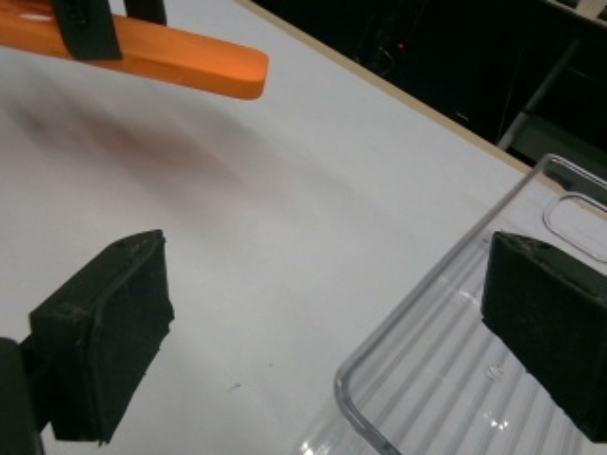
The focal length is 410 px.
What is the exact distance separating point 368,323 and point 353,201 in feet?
0.35

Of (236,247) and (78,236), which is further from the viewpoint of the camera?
(236,247)

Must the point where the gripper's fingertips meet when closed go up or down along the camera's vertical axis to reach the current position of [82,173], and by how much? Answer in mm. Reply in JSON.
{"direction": "up", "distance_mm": 38}

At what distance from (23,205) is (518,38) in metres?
1.86

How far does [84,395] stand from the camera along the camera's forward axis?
6.2 centimetres

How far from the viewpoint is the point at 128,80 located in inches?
13.06

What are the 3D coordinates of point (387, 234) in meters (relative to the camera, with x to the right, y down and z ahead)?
(0.057, 0.005, 0.282)

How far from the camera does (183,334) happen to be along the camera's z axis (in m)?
0.18

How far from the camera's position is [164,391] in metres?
0.16

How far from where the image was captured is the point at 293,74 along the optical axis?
447 millimetres

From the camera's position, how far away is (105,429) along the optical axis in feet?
0.22

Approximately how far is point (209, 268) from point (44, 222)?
8.6cm

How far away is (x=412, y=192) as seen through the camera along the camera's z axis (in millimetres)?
335

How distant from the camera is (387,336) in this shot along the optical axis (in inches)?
8.41

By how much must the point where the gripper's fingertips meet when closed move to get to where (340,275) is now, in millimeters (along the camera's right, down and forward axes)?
(16, 22, 126)

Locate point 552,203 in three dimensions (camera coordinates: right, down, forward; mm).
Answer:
(171, -16, 287)

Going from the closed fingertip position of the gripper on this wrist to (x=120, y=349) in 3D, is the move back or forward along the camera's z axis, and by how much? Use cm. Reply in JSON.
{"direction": "back", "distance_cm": 4.2}

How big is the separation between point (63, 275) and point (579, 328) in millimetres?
193

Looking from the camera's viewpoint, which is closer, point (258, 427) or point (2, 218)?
point (258, 427)

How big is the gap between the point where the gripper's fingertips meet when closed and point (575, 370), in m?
0.06

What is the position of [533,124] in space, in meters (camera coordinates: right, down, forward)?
(0.859, -0.386, 1.555)

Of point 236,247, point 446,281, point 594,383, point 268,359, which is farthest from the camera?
point 446,281

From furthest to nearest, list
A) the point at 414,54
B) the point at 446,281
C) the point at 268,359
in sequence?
the point at 414,54
the point at 446,281
the point at 268,359

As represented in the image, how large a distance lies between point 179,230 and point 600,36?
110.5 cm

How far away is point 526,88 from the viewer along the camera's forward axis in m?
1.65

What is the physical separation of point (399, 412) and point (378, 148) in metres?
0.25

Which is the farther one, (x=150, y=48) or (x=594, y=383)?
(x=150, y=48)
